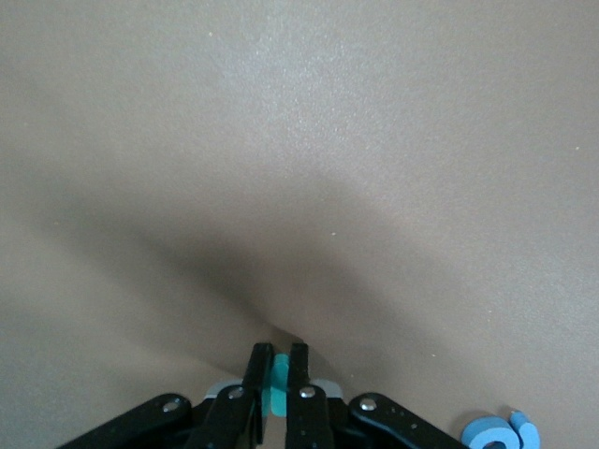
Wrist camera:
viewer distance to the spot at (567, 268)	160 millimeters
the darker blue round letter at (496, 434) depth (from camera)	163 millimeters
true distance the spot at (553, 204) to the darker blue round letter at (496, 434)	106 millimeters
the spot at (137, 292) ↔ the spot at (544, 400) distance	193 millimeters
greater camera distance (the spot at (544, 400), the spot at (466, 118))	the spot at (544, 400)
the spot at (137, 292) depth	152 millimeters
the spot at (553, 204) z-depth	154 millimeters
